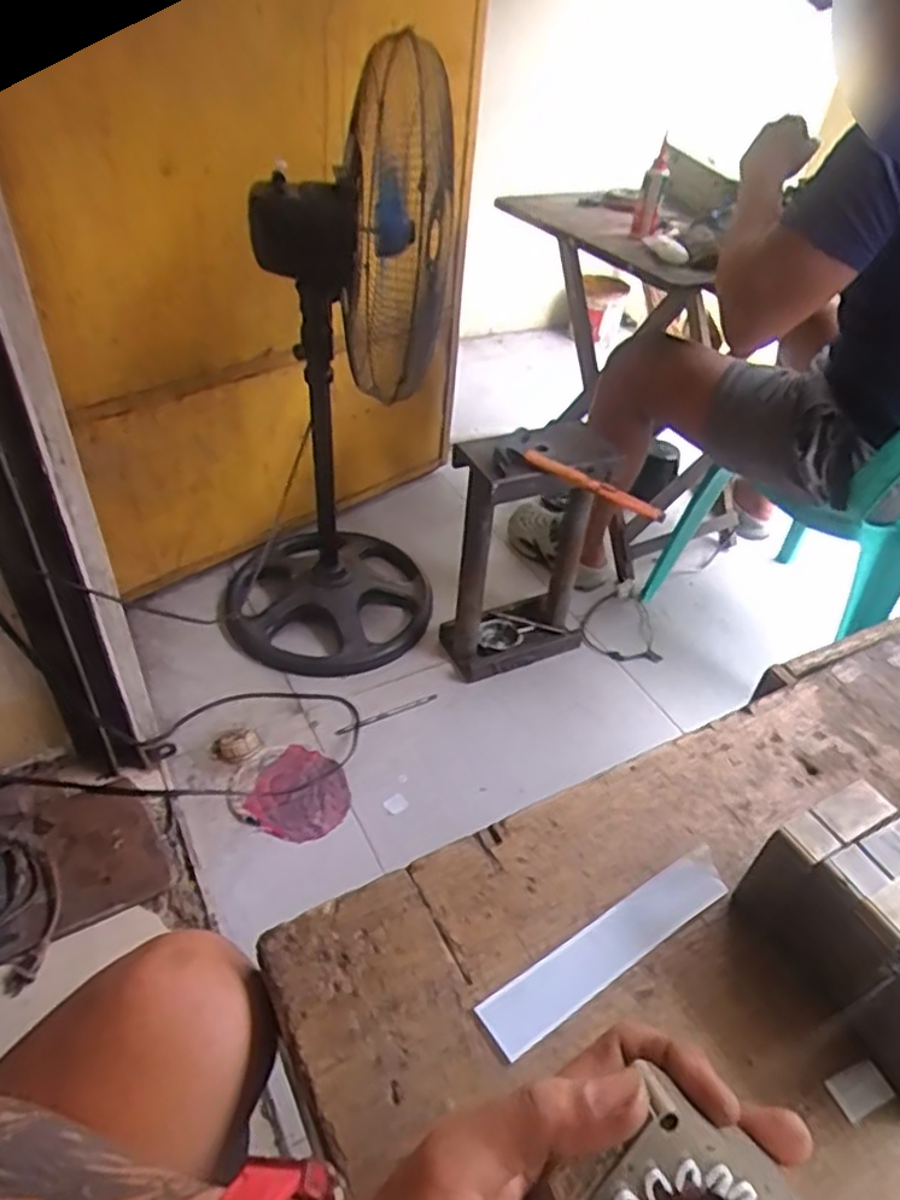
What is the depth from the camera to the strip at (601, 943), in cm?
39.6
